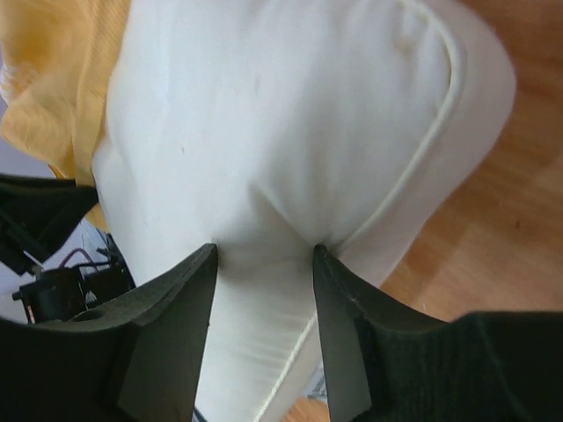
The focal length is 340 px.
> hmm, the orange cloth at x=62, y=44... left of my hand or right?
Left
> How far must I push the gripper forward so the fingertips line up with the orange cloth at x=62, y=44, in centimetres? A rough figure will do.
Approximately 21 centimetres
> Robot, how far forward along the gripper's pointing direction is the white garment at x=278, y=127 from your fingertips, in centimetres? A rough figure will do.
Approximately 2 centimetres
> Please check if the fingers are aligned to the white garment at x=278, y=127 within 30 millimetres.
Nope
